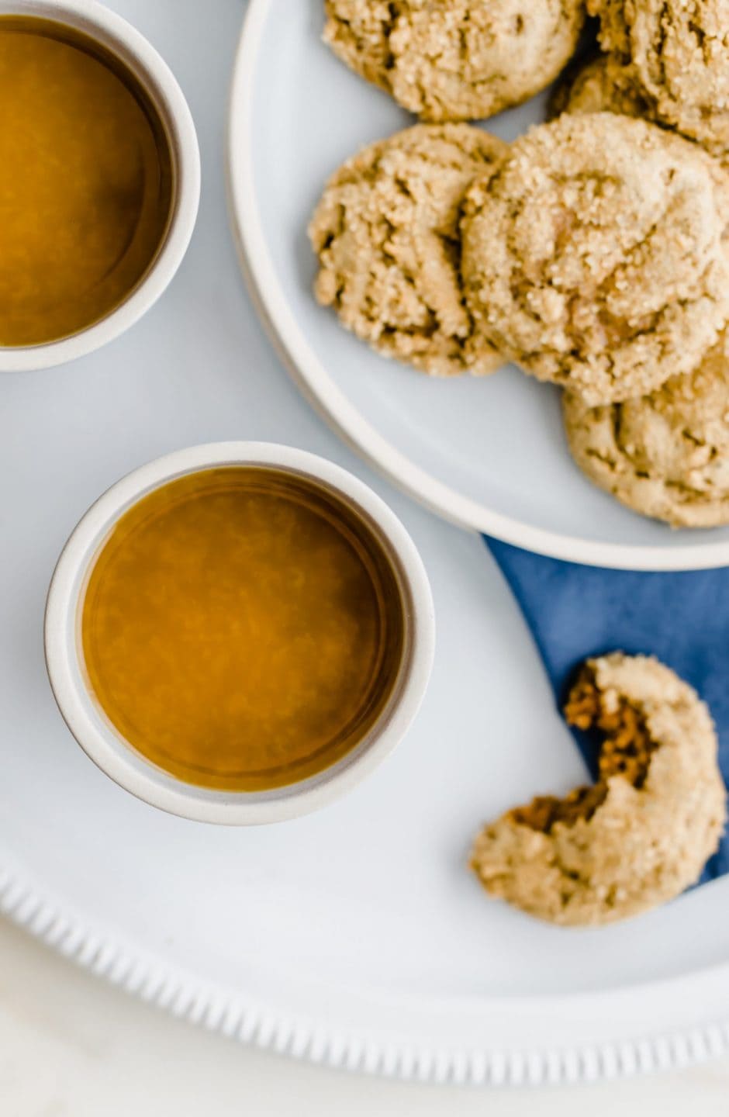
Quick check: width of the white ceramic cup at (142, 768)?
About 80 mm.
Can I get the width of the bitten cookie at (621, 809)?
roughly 65 mm
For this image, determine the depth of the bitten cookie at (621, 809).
It's roughly 372 mm from the lens.
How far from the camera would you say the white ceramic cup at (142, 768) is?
329 mm, roughly.
